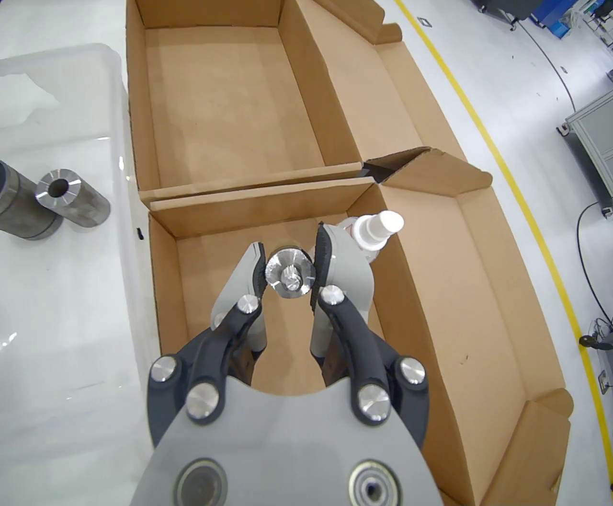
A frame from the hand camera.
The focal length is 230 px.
i need the depth for point (177, 367)
[millimetres] Answer: 71 mm
i need the depth for point (432, 327)
[millimetres] Answer: 207 mm
i need the depth for point (170, 87)
[millimetres] Answer: 292 mm
i need the depth for point (276, 370)
[millimetres] Answer: 229 mm
i need the depth for point (271, 214)
[millimetres] Answer: 250 mm
i need the depth for point (49, 326)
[millimetres] Answer: 202 mm
